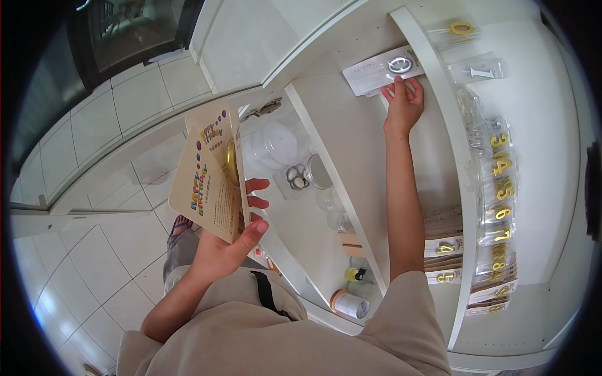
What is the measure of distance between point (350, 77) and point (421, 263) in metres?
0.36

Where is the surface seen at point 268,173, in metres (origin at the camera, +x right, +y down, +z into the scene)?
(-0.111, -0.054, 0.573)

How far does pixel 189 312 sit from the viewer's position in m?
0.18

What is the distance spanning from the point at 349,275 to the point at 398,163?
609 millimetres

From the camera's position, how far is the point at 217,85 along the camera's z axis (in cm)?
110.3

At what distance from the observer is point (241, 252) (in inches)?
6.83

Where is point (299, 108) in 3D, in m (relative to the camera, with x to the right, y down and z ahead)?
(-0.010, -0.121, 0.265)

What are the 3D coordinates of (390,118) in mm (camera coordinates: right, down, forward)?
(136, -117, 275)

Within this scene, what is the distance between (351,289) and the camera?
29.51 inches

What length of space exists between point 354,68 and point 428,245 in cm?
40.7

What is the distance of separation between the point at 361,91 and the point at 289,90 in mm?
157

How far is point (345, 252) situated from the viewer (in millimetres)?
747

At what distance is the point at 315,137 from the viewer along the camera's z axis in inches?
10.70

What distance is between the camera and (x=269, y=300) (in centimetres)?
28.5

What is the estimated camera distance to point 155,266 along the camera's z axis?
0.82m

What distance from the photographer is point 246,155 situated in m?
0.53
